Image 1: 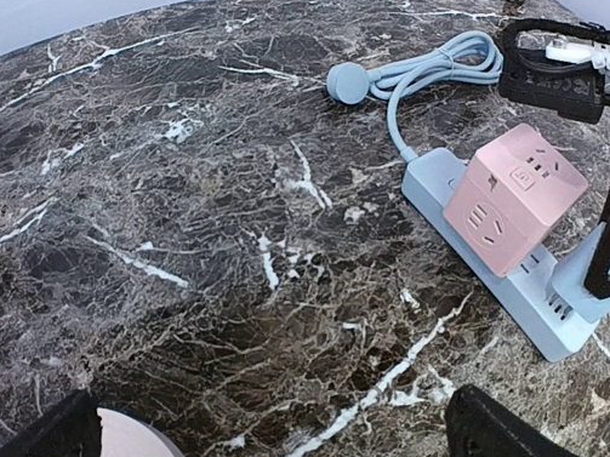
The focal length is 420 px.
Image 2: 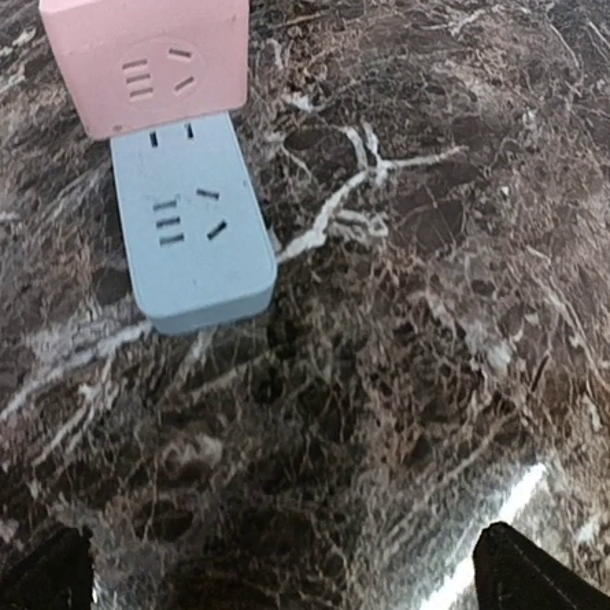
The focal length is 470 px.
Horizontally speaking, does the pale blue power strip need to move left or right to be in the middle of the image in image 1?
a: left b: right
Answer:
a
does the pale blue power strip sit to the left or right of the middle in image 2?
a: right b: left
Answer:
b
